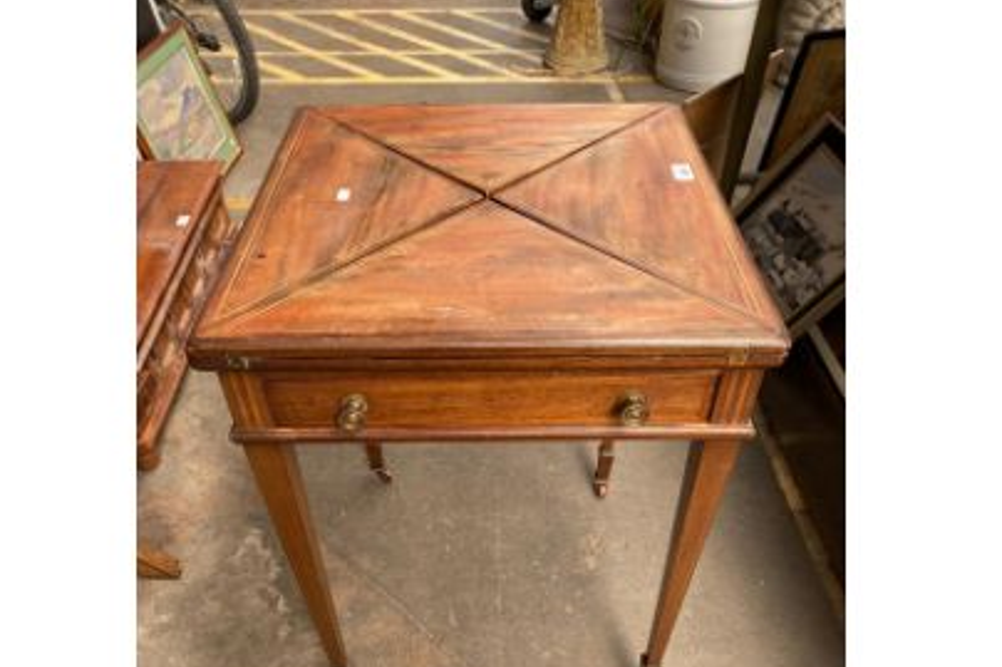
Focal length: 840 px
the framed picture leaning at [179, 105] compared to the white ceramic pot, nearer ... The framed picture leaning
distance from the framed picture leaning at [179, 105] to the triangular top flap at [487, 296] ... 69.8 inches
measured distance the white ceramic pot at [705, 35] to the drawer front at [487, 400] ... 93.5 inches
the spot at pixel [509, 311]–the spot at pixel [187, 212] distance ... 45.2 inches
